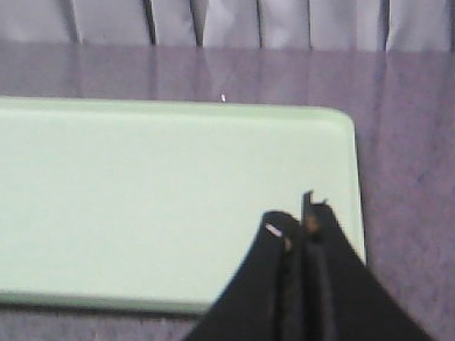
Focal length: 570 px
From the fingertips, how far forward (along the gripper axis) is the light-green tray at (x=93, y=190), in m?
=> 0.262 meters or so.
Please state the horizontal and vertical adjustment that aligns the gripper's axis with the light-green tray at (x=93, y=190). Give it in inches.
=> It's 5.6 inches to the left and 5.4 inches down.
